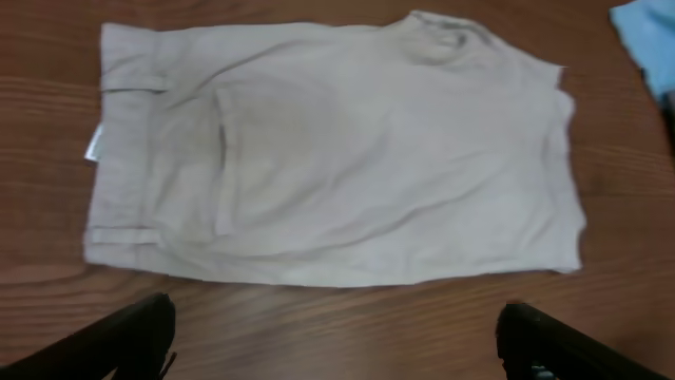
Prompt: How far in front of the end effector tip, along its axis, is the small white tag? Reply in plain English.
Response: About 211 mm.

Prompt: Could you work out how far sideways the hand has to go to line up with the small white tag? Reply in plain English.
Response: About 217 mm left, I think.

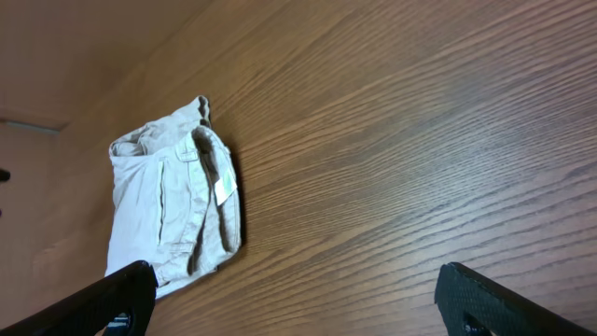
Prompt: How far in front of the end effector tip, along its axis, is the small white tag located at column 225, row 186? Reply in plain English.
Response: About 321 mm.

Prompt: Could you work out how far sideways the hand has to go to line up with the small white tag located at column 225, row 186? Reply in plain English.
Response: About 106 mm left, I think.

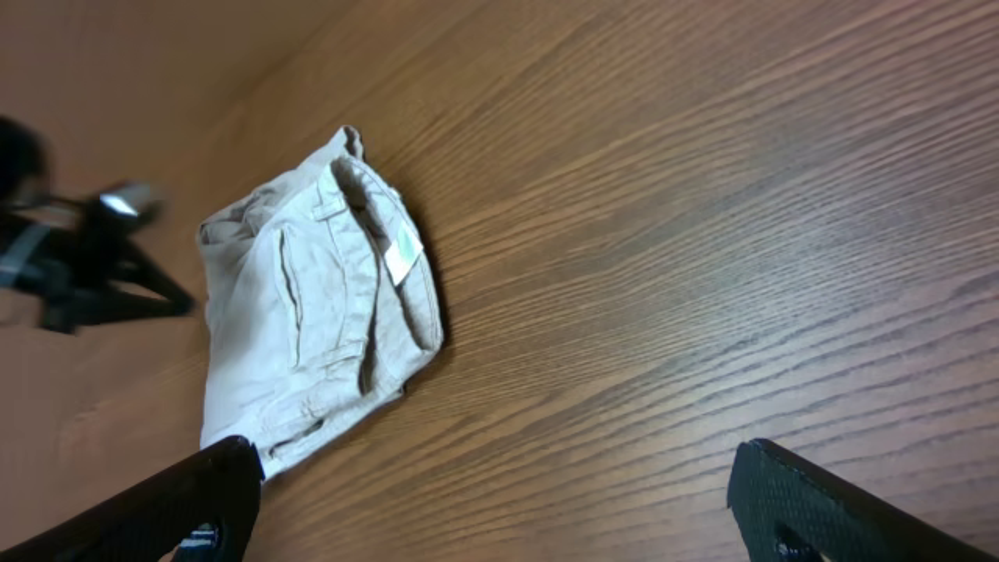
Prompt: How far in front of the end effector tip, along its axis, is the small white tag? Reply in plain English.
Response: About 345 mm.

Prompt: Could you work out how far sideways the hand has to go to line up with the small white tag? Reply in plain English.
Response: About 83 mm left, I think.

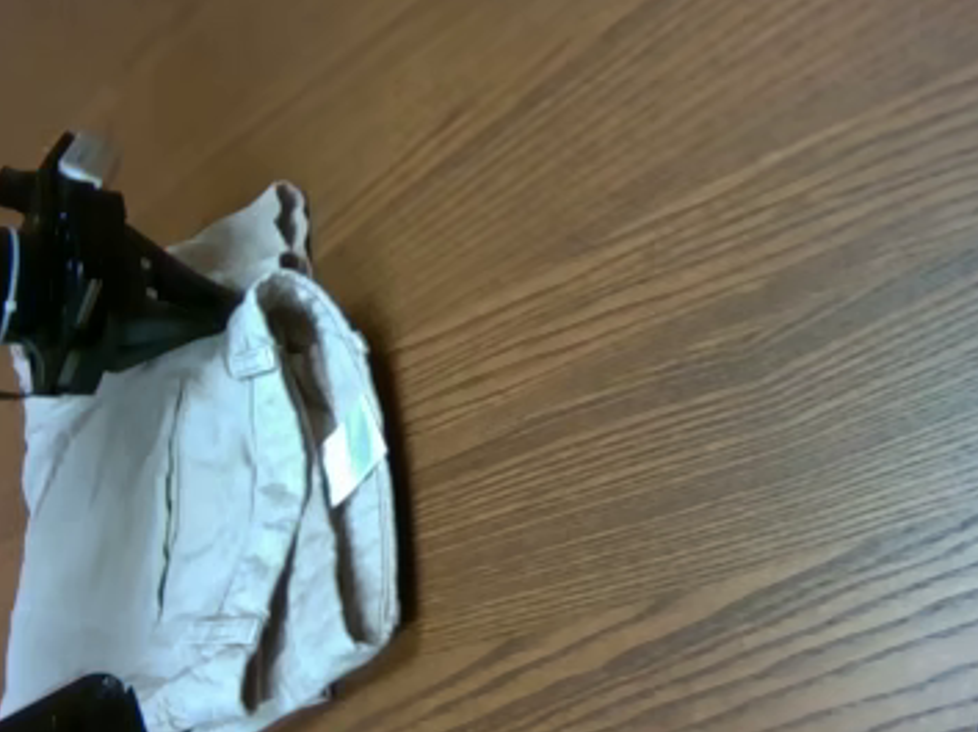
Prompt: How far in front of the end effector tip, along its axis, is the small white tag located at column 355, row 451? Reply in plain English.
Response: About 321 mm.

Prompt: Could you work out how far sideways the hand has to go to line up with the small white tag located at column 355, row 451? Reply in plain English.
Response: About 103 mm left, I think.

